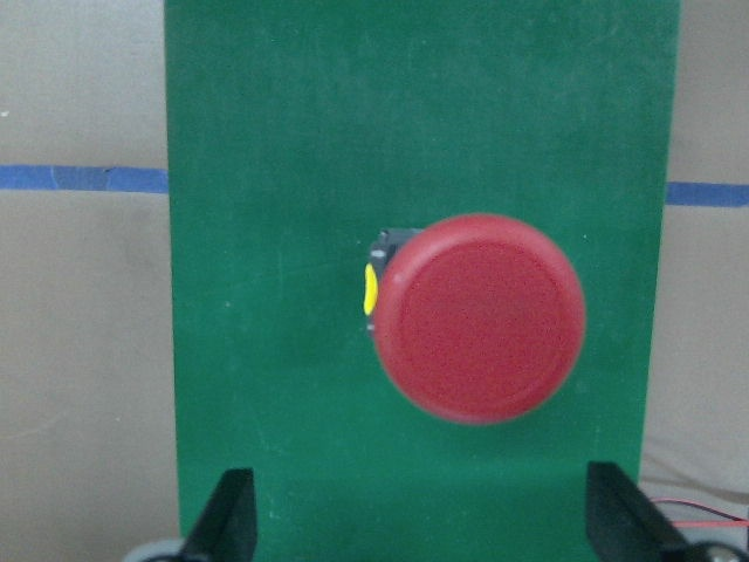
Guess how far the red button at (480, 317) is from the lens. 0.138 meters
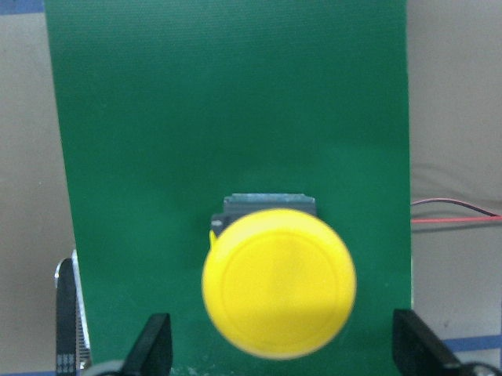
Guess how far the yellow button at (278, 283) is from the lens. 0.136 meters
